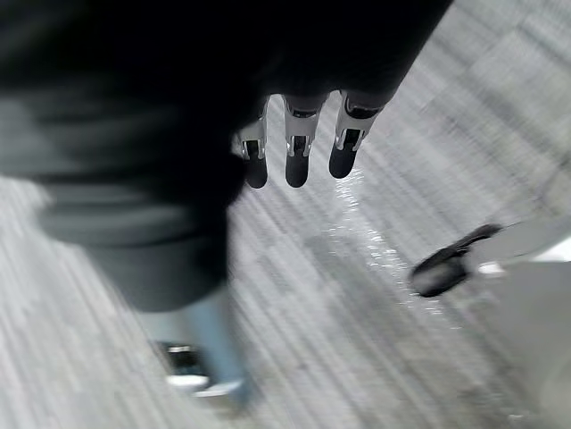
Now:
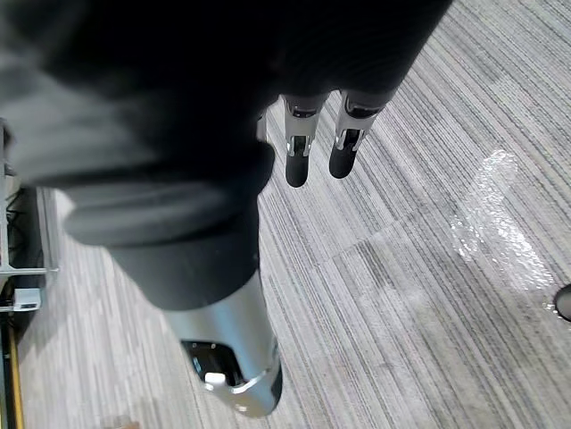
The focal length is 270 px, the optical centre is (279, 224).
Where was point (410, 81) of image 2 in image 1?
hidden
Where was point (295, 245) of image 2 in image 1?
hidden
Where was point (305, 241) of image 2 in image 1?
hidden
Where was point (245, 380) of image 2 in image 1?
moved
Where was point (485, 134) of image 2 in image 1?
hidden
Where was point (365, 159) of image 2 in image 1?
hidden
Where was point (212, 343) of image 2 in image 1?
on the gripper
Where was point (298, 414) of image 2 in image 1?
out of view
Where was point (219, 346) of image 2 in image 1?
on the gripper
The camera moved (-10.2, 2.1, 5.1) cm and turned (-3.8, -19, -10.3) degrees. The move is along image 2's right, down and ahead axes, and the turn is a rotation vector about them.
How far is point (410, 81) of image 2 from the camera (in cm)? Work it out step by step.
Match in image 1: hidden, so can't triangulate
Estimated depth ≈ 58.6 cm
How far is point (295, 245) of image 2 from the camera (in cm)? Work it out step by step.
Match in image 1: hidden, so can't triangulate
Estimated depth ≈ 67.5 cm
